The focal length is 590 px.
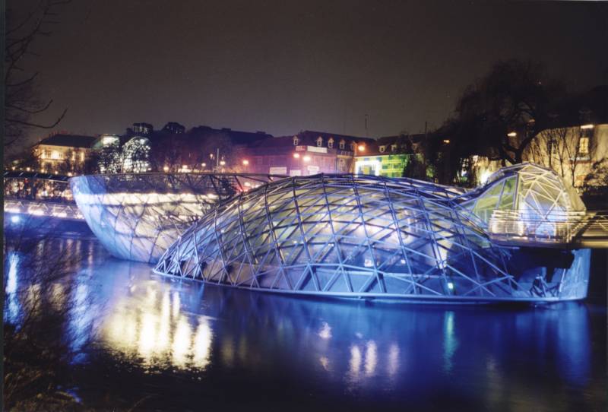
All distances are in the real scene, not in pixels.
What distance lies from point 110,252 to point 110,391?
26270mm

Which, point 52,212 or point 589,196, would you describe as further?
point 52,212

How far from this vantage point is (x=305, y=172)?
262 ft

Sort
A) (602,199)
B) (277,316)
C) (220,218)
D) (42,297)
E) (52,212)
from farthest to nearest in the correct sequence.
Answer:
(52,212), (602,199), (220,218), (277,316), (42,297)

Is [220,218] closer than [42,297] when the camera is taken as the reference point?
No

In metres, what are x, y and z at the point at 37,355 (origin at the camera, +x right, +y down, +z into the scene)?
(-5.92, 3.32, 13.09)

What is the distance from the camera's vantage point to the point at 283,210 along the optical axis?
26938 millimetres

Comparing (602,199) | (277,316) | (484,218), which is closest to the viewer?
(277,316)

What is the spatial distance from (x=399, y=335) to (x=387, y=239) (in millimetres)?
6167

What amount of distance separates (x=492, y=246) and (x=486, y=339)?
6.51m

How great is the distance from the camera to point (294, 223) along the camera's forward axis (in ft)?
84.7

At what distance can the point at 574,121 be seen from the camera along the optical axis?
39.9 meters

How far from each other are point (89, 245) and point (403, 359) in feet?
116

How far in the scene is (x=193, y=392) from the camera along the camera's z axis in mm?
12930

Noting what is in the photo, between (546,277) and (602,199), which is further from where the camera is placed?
(602,199)

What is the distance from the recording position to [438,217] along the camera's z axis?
2462 cm

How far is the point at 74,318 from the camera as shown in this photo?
1684 cm

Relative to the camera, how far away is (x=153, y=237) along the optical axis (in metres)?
34.3

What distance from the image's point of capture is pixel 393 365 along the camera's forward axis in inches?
604

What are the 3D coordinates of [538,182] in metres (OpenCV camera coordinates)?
(9.89, -0.98, 24.83)

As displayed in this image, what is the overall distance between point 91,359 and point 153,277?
14.8 metres

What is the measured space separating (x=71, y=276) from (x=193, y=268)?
18.3ft

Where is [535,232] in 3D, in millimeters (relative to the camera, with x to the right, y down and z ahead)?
(8998, 1019, 22891)
